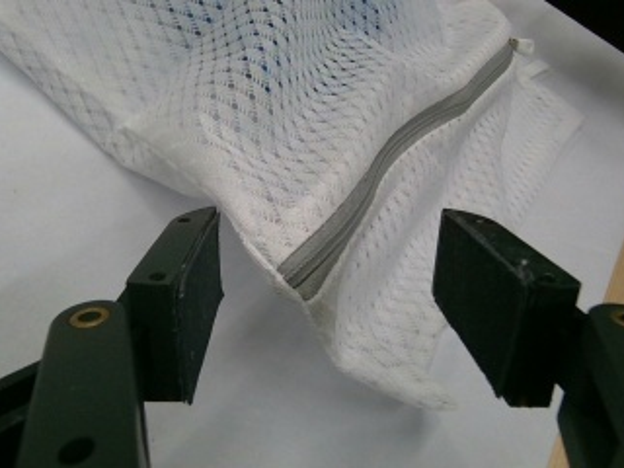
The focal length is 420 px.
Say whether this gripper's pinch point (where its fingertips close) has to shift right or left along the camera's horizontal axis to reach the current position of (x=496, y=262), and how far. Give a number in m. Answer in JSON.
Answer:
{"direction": "right", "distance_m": 0.032}

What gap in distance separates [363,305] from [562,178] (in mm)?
179

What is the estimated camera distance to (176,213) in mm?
166

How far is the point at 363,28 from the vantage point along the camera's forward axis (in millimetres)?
209

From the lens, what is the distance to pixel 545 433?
17.4 centimetres

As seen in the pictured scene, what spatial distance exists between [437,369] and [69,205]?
0.156m

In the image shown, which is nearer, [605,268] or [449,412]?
[449,412]

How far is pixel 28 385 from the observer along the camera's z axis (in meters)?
0.064

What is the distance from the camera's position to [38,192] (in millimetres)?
152

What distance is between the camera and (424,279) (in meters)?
0.180

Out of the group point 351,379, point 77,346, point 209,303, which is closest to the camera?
point 77,346

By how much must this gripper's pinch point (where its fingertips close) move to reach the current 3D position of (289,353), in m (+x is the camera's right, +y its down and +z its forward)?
(-0.011, 0.041, 0.041)

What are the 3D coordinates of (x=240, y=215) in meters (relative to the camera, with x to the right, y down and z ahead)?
(-0.021, -0.005, 0.123)

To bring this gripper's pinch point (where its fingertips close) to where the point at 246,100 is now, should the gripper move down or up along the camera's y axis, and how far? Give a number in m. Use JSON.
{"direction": "up", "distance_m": 0.051}

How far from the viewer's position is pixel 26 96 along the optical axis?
6.65 inches

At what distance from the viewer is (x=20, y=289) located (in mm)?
134

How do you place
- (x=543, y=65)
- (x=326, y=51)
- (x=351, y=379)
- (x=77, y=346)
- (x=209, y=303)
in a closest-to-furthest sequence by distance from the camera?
(x=77, y=346) → (x=209, y=303) → (x=351, y=379) → (x=326, y=51) → (x=543, y=65)

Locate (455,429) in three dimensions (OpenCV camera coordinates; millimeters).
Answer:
(54, 74, 162)

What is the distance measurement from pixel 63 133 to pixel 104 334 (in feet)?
0.446

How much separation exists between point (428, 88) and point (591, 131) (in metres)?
0.172

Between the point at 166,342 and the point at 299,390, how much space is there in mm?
86

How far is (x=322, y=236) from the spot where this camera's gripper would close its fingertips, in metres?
0.018

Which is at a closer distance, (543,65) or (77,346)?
(77,346)

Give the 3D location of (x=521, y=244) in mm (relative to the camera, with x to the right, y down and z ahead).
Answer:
(42, 2, 87)

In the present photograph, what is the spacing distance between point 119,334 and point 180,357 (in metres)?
0.013

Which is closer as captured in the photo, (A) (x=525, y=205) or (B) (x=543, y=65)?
(A) (x=525, y=205)

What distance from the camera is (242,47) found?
6.33 inches
